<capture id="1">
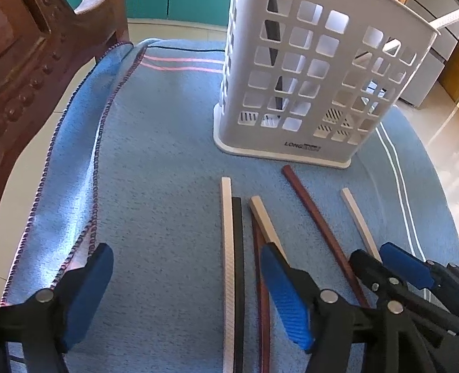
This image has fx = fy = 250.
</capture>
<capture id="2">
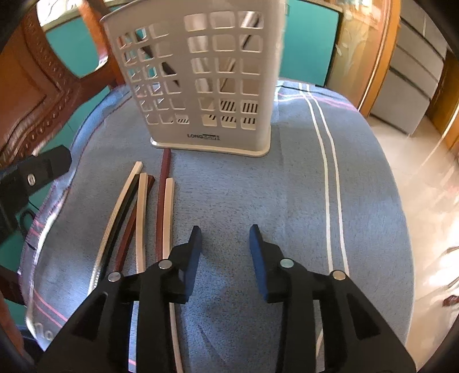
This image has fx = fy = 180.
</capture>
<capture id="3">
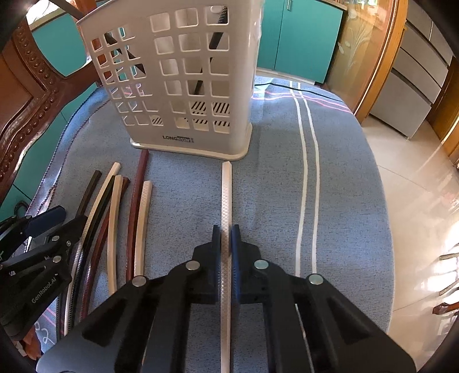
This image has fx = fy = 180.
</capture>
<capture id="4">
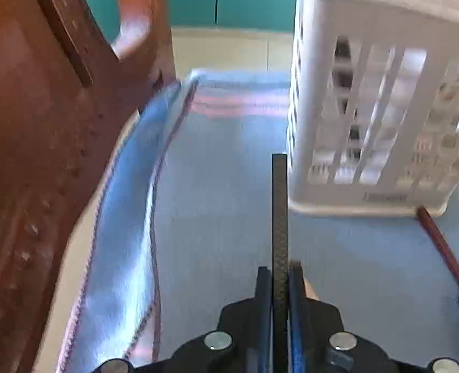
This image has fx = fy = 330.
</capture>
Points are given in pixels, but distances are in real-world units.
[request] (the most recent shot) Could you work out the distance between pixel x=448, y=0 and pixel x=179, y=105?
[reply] Looks like 24.0 cm.
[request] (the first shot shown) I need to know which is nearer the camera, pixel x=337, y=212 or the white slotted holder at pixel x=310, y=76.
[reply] The white slotted holder at pixel x=310, y=76, I think.
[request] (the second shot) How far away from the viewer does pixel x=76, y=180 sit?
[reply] It's 15.5 cm away.
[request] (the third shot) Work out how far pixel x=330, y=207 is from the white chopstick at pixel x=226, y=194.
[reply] About 9.1 cm.
